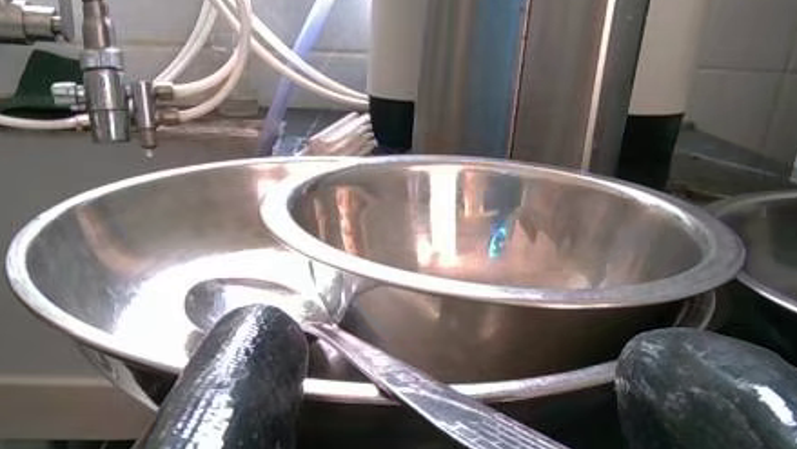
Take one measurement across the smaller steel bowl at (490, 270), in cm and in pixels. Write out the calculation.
Actual size ≈ 8.9 cm
Edge pixels: (319, 262), (725, 282)
Size in pixels = √((725 - 319)² + (282 - 262)²) = 406 px
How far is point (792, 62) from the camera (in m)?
0.602
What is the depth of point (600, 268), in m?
0.215
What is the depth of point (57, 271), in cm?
18.9
